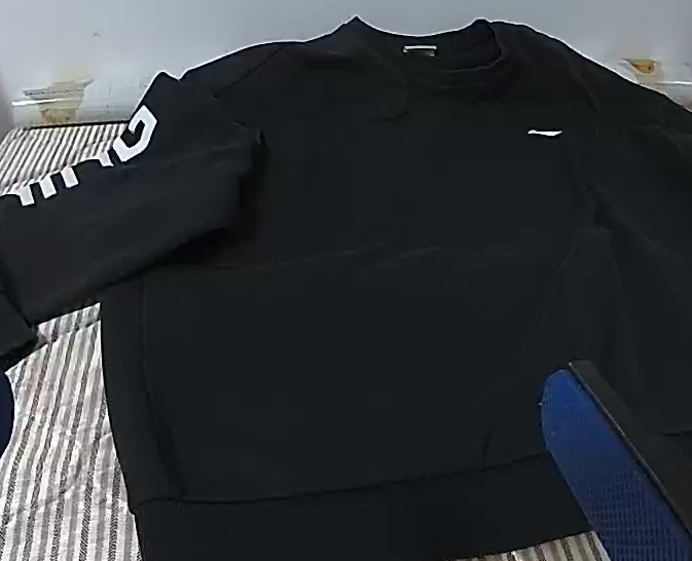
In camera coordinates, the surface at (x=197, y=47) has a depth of 26 inches.
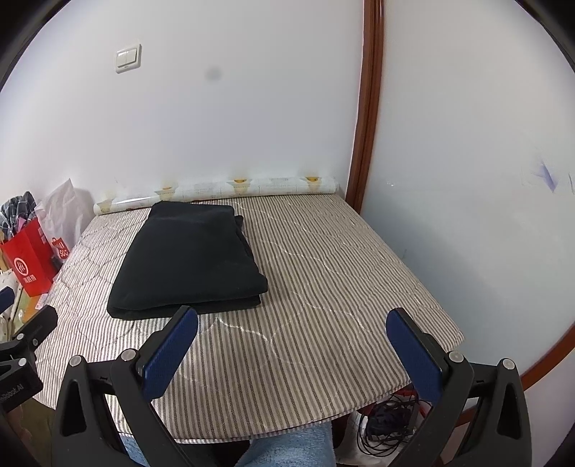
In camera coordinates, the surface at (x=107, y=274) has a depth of 14 inches.
